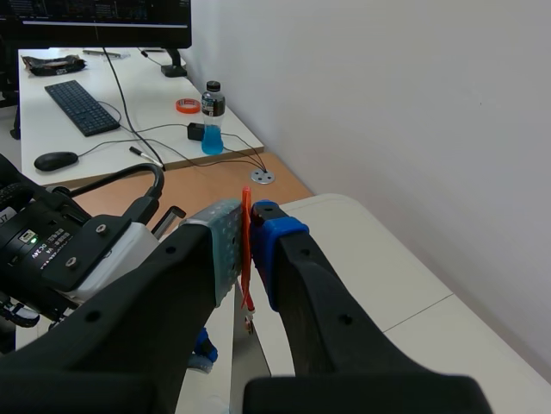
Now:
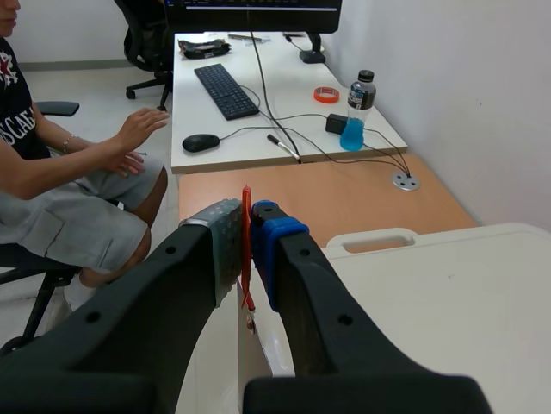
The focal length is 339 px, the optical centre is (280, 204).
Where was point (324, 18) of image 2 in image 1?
[177, 34]
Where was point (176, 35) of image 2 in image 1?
[19, 51]
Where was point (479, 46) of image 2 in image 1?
[299, 57]
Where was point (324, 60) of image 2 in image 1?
[185, 74]
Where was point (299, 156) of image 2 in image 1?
[162, 164]
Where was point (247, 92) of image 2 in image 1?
[106, 107]
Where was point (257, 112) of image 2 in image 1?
[118, 126]
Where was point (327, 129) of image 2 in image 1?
[189, 137]
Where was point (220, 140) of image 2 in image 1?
[79, 156]
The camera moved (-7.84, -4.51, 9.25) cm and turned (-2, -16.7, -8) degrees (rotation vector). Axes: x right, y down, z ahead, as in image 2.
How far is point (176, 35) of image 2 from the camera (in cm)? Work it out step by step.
Match in image 1: (19, 51)
Lens distortion: too large to triangulate
Depth by eye ≈ 156.5 cm
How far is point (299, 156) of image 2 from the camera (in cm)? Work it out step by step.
Match in image 1: (162, 164)
Lens distortion: small
Without the rotation = (162, 164) rotated by (2, 16.7, 8) degrees = (272, 146)
Parallax in x = 272 - 299 = -27 px
Pixels from centre = 272 - 280 = -8 px
Depth = (focal length · move right - pixels from centre · move ahead) / parallax = (339 · (-7.84) - (-8) · 9.25) / (-27) = (-2657.76 - (-74)) / (-27) = -2583.76 / (-27) = 95.7 cm
